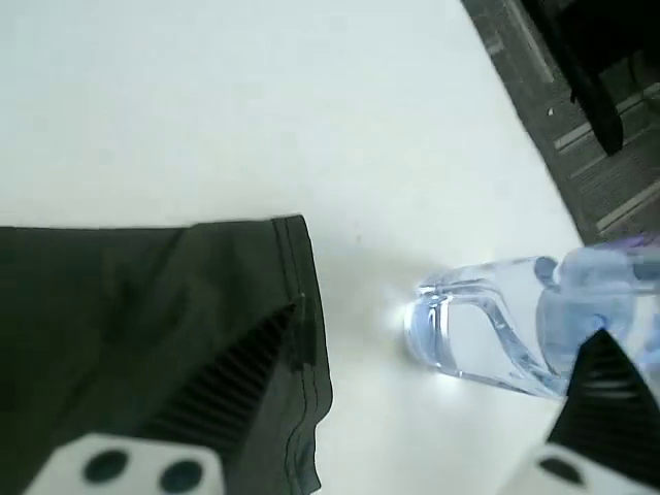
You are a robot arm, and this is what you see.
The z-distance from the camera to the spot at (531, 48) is 131.6 cm.
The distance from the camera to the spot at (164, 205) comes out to 25.4 cm.
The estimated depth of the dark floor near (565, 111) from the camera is 131.9 cm.
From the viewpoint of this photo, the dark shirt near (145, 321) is 23.3 cm away.
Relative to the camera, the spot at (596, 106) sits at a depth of 134.8 cm.
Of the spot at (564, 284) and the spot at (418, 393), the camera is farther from the spot at (418, 393).
